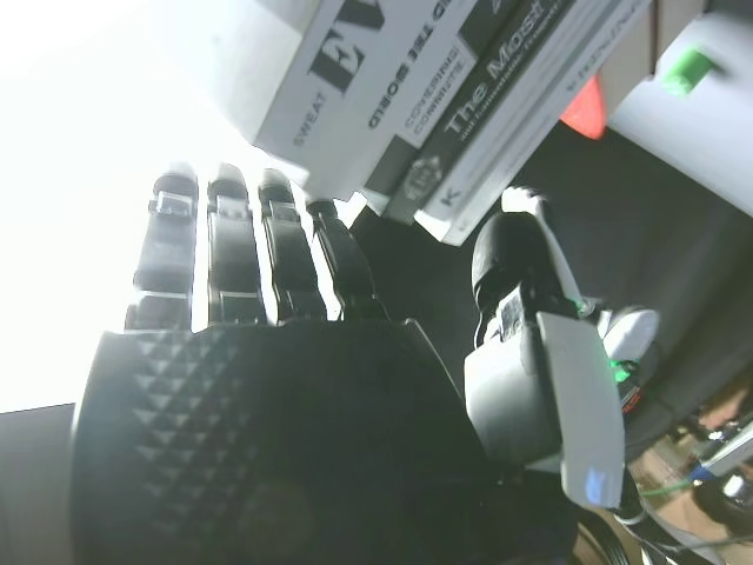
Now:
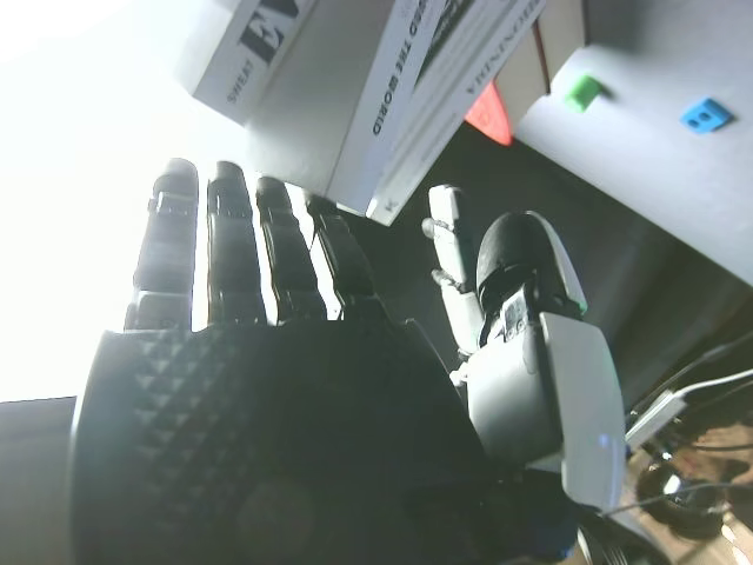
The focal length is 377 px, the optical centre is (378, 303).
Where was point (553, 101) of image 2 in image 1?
[655, 83]
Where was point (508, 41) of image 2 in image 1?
[622, 24]
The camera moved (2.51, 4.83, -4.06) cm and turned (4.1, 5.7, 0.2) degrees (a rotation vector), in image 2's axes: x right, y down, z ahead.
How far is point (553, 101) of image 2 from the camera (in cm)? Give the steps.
Same point in image 1: (655, 83)
Lens distortion: too large to triangulate
Depth ≈ 42.7 cm
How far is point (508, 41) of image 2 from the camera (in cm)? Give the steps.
Same point in image 1: (622, 24)
Lens distortion: too large to triangulate
Depth ≈ 28.2 cm
